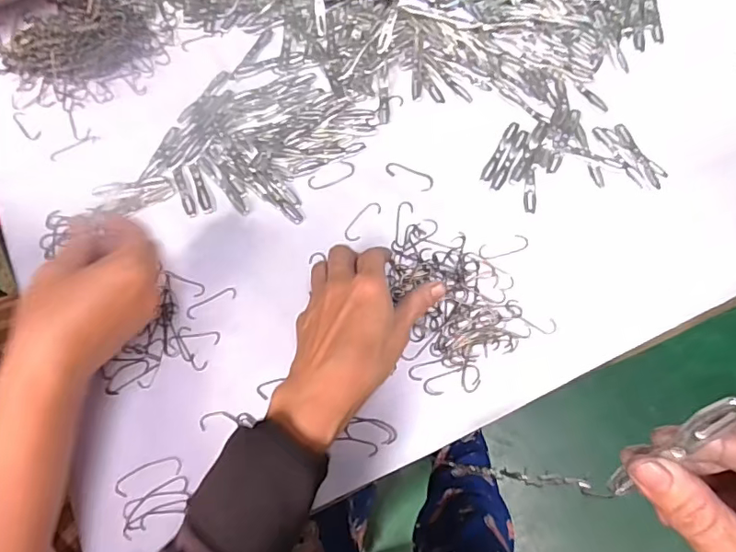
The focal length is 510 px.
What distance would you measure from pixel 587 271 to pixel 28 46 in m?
0.562

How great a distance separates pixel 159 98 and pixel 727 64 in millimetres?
543

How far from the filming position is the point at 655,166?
1.486 feet

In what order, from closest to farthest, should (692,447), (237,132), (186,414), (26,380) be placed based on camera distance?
(692,447)
(26,380)
(186,414)
(237,132)

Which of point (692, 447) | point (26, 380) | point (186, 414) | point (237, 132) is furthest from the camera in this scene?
point (237, 132)

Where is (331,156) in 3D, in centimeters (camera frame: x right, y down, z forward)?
(-3.3, -10.8, 46.4)

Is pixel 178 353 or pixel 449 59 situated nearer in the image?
pixel 178 353

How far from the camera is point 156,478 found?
15.05 inches

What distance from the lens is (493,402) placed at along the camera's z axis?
38.9 centimetres

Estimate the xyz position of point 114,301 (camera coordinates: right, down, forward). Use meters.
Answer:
(-0.159, 0.016, 0.321)

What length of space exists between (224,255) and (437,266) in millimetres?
182

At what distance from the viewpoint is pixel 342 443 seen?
1.260 ft

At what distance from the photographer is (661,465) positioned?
0.187 m

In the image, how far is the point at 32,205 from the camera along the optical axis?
0.460 metres

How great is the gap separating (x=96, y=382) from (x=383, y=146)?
0.312 m

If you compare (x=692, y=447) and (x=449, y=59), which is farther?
(x=449, y=59)

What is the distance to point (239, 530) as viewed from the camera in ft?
0.904

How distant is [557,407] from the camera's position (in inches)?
43.30

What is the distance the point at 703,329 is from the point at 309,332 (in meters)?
1.173

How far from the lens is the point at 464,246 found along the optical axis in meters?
0.435

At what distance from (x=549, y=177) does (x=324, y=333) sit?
0.851ft

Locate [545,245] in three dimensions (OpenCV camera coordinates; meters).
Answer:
(0.150, -0.026, 0.434)

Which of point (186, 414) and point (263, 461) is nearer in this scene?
point (263, 461)
